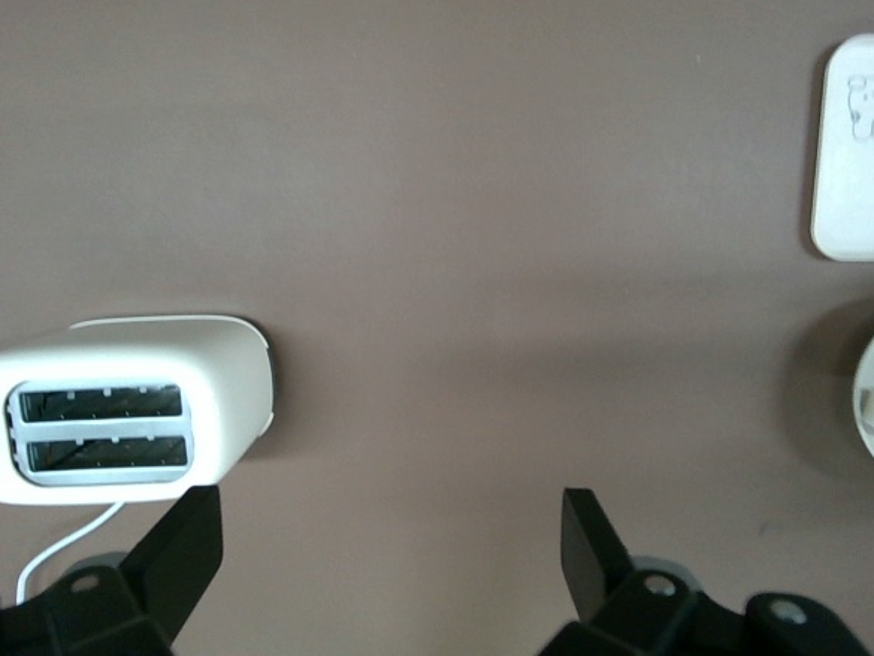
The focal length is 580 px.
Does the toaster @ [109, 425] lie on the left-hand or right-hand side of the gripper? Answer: left
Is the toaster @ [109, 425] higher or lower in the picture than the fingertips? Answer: higher
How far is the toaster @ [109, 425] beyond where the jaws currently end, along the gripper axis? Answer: 30.2 centimetres
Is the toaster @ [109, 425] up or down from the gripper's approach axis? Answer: down
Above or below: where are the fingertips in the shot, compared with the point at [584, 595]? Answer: above
